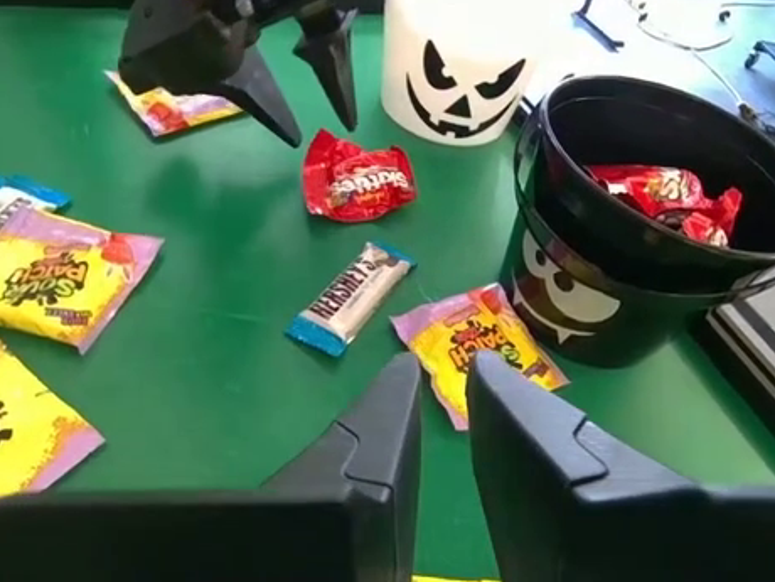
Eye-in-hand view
Fingertips to the scattered yellow-and-pink packets at x=36, y=270: how far? Report lengths in centimetres. Use a full sentence. Distance from the claw tips to the scattered yellow-and-pink packets at x=36, y=270 is estimated at 26.0 cm.
At what distance from the camera does the white bucket at x=475, y=61 appear? Report lengths in centimetres. Use a full sentence. The distance between the lens and the white bucket at x=475, y=61 is 38.3 cm.
How much should the hand move in the plane perpendicular to the gripper's axis to point right at the white bucket at x=475, y=61? Report lengths in centimetres. Use a full sentence. The alignment correction needed for the white bucket at x=475, y=61 in the gripper frame is 4.3 cm to the right and 6.6 cm up.
